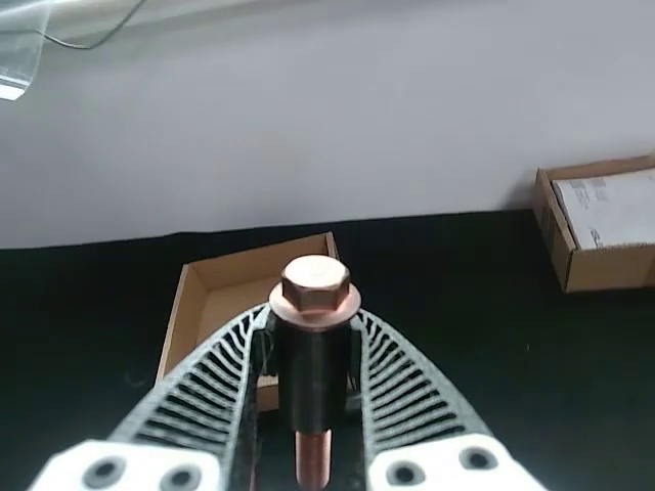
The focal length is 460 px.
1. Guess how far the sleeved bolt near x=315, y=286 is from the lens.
approx. 11.7 centimetres
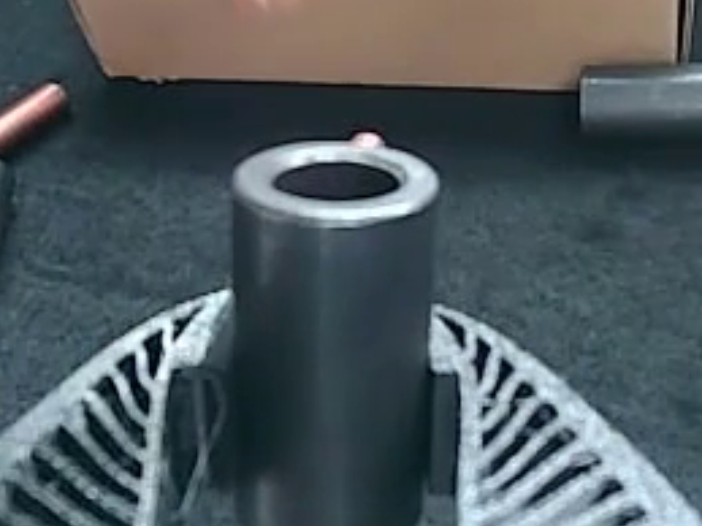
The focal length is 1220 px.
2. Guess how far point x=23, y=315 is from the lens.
approx. 27.7 centimetres
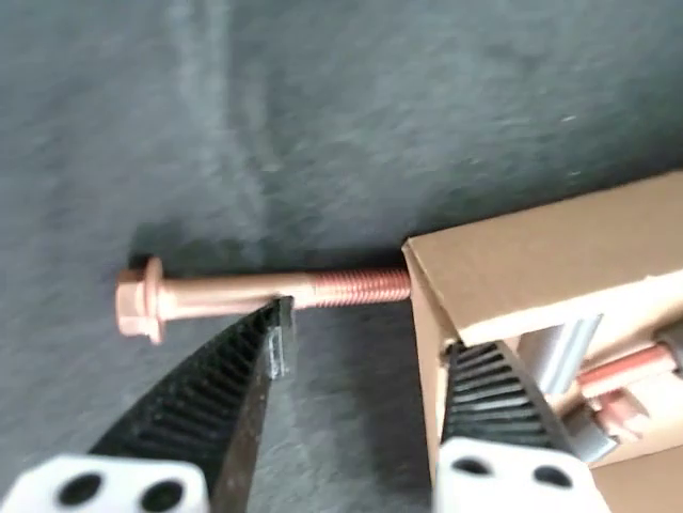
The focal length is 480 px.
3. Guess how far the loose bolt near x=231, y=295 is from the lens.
approx. 13.7 centimetres
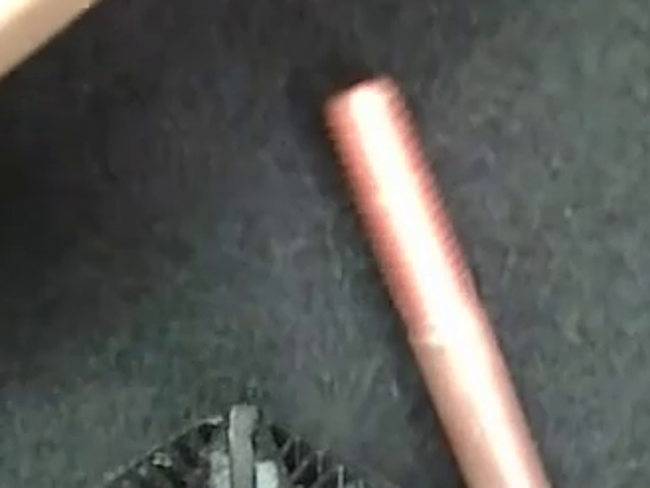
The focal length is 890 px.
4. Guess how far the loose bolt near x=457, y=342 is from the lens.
approx. 14.0 centimetres
